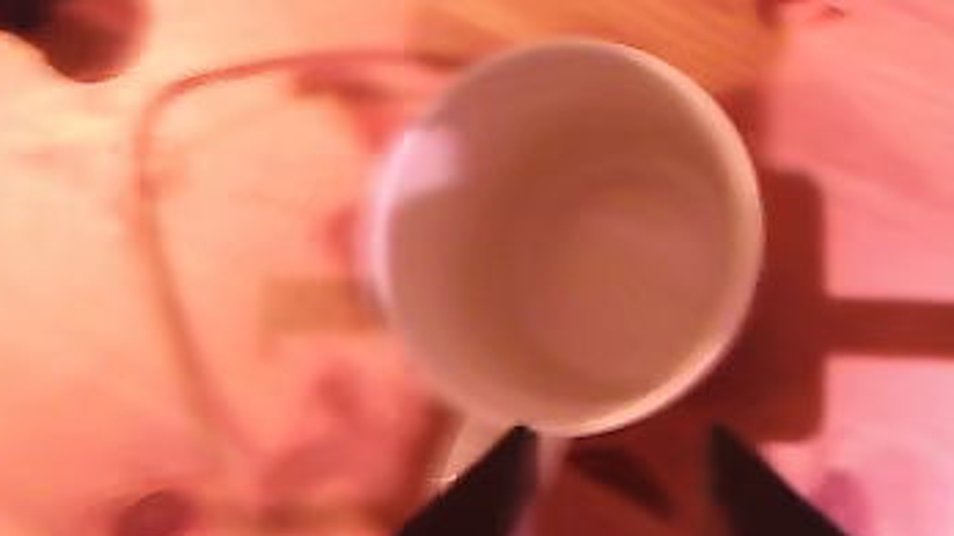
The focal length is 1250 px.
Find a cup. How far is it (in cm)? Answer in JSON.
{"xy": [564, 218], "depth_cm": 34.0}
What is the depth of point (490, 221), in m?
0.32
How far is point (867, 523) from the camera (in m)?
0.31
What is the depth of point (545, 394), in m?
0.28
